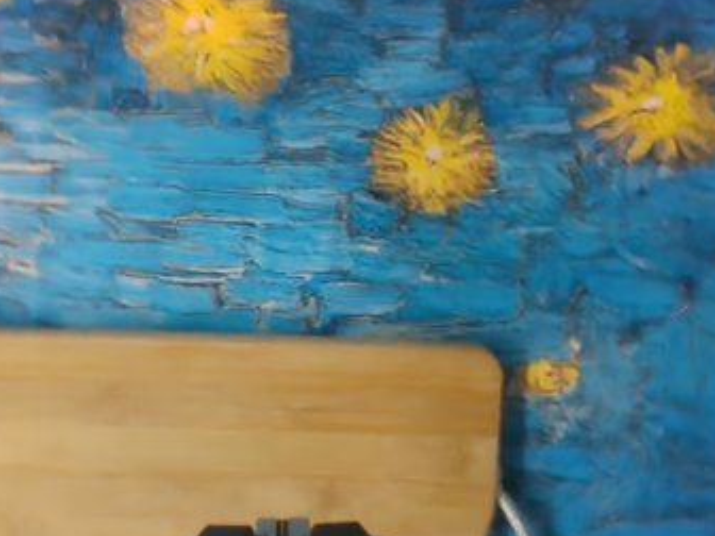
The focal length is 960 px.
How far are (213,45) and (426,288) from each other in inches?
5.30

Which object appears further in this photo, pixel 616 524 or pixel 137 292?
pixel 616 524

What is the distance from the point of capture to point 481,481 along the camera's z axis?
1.343ft

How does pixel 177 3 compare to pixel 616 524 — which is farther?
pixel 616 524

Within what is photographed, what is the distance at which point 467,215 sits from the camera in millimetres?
408

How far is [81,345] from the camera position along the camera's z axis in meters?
0.392

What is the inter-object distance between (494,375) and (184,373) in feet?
0.424

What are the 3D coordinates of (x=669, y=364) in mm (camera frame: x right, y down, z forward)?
(134, 42, 423)

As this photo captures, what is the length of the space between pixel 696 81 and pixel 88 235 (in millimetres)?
260

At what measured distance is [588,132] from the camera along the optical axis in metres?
0.406

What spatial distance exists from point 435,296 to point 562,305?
55 mm

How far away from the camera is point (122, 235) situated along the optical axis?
15.77 inches

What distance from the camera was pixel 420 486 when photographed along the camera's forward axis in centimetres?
40.8

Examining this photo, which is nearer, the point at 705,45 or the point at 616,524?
the point at 705,45

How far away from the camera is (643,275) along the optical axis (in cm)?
41.6

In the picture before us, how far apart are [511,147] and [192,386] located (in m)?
0.166

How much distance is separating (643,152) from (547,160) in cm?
4.0

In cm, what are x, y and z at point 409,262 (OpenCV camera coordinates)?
(2.2, -0.2, 41.0)

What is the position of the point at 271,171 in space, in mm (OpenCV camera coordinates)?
(-36, -41, 400)

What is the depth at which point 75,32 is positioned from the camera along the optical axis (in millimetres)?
386

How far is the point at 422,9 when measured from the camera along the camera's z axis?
1.295 ft
